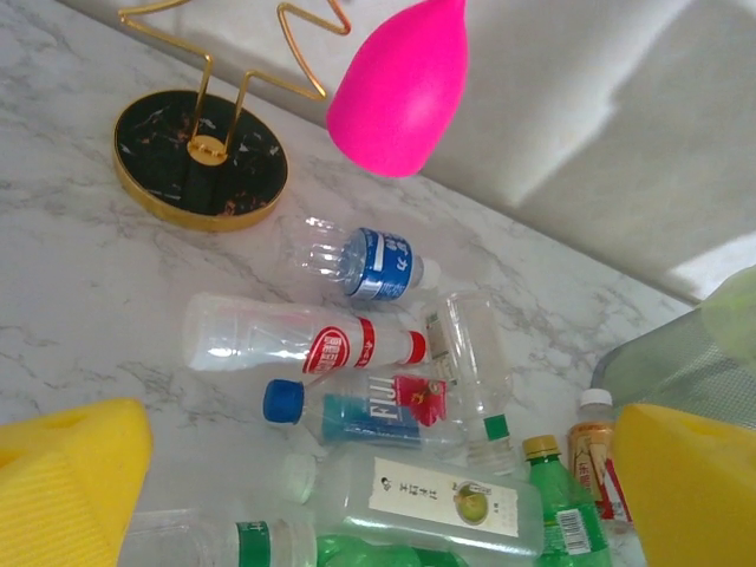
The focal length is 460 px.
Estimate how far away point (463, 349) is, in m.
0.42
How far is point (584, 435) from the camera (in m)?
0.45
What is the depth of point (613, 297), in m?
0.65
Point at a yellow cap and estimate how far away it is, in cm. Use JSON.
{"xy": [541, 447], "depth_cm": 41.4}
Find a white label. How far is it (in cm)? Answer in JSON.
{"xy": [414, 502], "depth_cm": 31.7}
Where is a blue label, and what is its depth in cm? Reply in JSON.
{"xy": [372, 264], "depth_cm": 39.9}
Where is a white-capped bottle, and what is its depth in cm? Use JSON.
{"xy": [591, 443], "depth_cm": 43.9}
